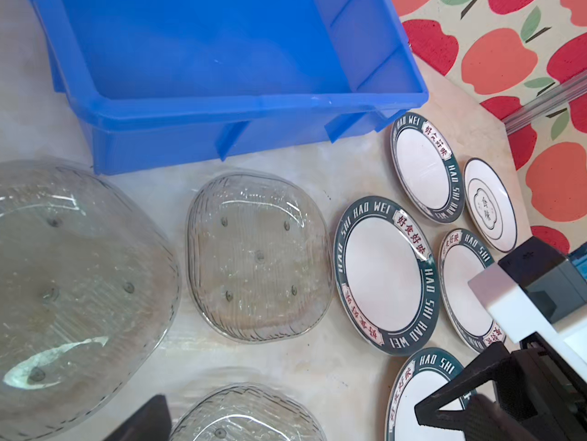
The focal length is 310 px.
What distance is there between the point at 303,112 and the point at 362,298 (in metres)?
0.200

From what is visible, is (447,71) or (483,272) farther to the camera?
(447,71)

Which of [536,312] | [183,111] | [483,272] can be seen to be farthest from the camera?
[183,111]

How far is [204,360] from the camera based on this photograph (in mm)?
246

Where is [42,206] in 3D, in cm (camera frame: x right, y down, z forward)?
(-17.0, -0.8, 22.5)

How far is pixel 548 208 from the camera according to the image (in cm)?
70.1

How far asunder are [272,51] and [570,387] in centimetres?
40.1

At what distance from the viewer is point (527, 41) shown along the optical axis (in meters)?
0.626

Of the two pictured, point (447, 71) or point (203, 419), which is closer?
point (203, 419)

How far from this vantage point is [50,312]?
210 mm

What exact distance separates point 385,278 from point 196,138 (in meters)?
0.259

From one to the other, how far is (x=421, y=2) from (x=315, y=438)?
2.224ft

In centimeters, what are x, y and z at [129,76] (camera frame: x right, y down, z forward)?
(-13.8, -11.4, 28.0)

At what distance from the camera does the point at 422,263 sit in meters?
0.406

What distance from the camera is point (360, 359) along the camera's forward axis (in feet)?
1.048

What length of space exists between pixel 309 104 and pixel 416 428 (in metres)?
0.340

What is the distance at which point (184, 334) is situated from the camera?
24.5 centimetres

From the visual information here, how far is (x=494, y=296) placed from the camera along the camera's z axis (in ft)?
0.492

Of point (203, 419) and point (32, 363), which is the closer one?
point (32, 363)

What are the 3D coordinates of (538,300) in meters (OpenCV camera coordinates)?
(0.124, 0.038, 0.142)

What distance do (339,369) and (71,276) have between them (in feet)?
0.781

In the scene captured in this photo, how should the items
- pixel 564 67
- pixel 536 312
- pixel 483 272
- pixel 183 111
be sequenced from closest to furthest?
pixel 536 312, pixel 483 272, pixel 183 111, pixel 564 67

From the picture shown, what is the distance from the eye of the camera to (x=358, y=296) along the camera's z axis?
0.337 m
